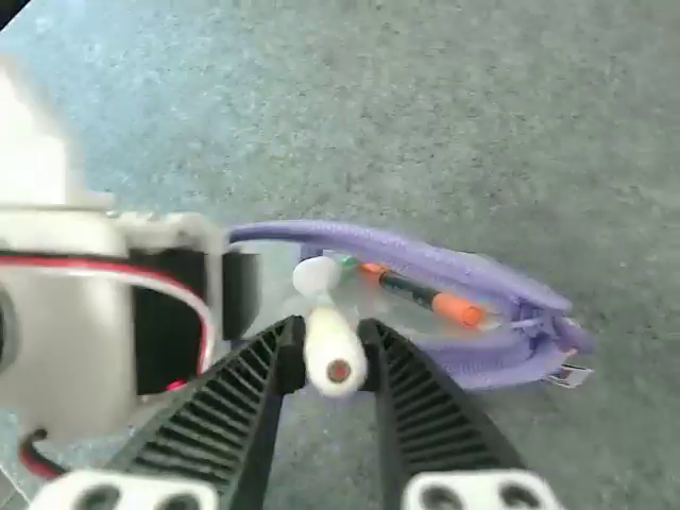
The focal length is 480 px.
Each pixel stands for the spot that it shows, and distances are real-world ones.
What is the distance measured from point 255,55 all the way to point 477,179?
22.2cm

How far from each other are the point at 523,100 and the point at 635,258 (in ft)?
0.456

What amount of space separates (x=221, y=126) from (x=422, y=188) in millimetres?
177

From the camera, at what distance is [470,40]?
1.256 feet

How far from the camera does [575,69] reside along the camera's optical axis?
359 mm

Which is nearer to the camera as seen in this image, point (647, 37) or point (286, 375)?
point (286, 375)

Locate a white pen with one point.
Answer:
[317, 292]

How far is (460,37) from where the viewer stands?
15.18 inches

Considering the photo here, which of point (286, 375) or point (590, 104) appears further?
point (590, 104)

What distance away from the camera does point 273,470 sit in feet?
1.035

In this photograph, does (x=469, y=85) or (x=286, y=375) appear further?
(x=469, y=85)

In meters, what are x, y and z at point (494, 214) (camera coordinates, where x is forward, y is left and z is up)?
(0.330, -0.100, 0.029)

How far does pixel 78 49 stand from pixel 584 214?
0.472 metres

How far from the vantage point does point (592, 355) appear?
0.294 metres

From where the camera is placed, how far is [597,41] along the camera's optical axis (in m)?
0.363

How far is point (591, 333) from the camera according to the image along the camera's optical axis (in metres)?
0.297

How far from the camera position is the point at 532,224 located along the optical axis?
12.73 inches

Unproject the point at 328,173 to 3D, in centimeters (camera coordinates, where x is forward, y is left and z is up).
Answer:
(36.3, 1.6, 6.2)
